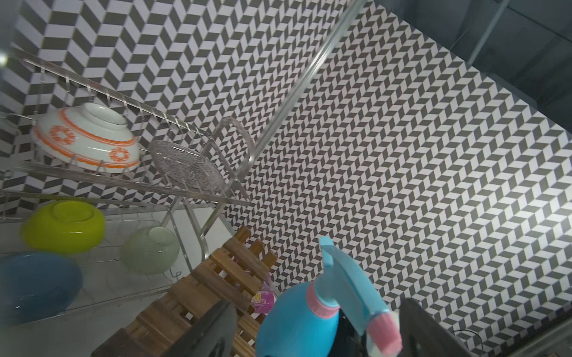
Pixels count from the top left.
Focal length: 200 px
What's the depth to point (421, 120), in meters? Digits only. 0.605
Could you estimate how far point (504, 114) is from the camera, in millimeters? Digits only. 533
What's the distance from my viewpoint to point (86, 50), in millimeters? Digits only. 337
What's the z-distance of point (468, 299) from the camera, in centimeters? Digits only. 57.7
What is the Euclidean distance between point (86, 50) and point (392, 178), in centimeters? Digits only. 74.5
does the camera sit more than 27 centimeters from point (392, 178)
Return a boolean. true
